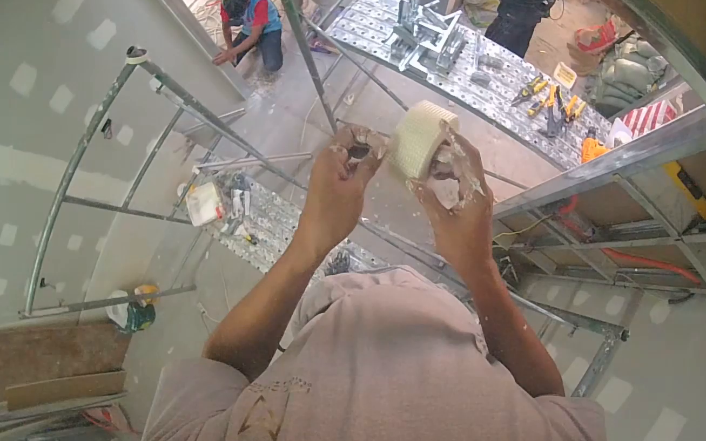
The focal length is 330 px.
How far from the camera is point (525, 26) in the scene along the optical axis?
162.1cm

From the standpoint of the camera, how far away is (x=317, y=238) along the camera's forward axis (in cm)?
35.3

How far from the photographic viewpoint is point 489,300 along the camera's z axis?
0.37 metres

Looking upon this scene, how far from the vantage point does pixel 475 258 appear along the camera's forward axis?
36.0 centimetres

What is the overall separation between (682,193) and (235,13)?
2.44 metres

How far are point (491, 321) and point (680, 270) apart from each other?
102.5 centimetres

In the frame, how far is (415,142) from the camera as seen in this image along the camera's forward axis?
0.37 meters

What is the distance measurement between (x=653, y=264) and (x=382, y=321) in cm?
116.6

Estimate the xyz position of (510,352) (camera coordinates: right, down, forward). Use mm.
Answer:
(208, 177, 382)

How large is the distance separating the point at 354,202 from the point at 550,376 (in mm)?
369

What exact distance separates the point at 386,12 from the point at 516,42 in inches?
42.86

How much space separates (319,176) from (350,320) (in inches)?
7.06

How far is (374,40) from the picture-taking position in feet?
4.12

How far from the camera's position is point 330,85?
7.550 feet

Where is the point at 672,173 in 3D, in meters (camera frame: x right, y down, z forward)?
(0.695, -0.109, 0.467)

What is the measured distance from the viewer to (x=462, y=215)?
0.35 m

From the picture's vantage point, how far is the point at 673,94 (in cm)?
122.6

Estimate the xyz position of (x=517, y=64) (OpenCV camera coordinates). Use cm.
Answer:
(69.8, -68.2, 119.4)
